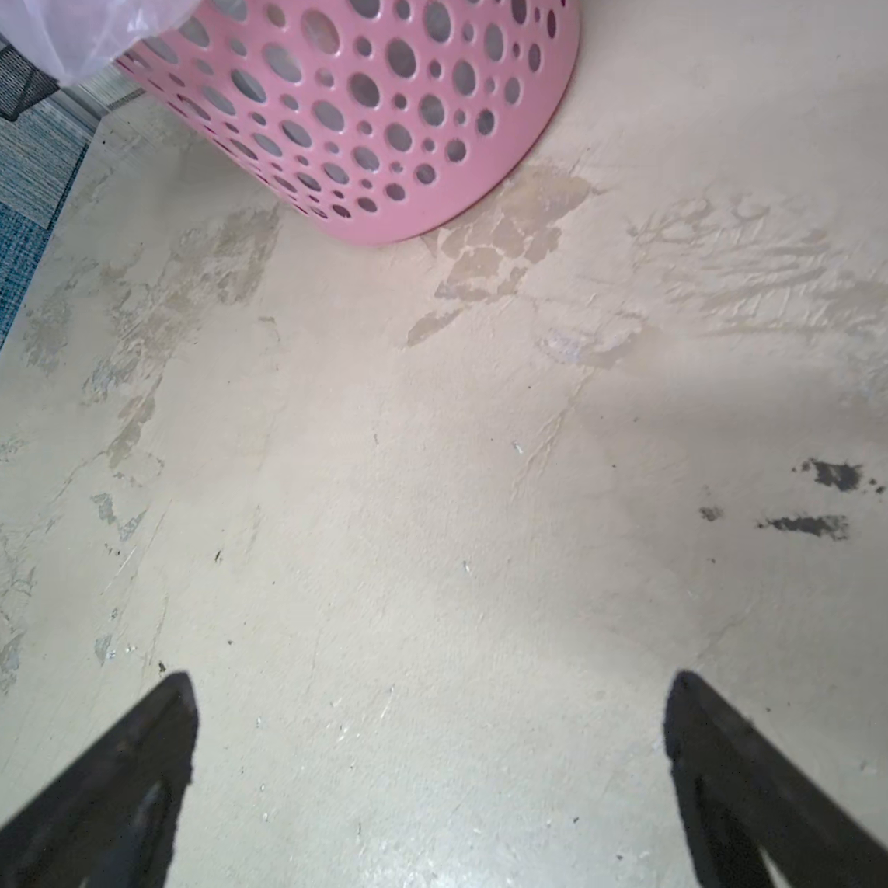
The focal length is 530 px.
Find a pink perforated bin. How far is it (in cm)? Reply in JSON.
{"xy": [374, 77], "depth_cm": 20.5}
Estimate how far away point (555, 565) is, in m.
0.20
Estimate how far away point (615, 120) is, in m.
0.26
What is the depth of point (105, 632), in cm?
33.1
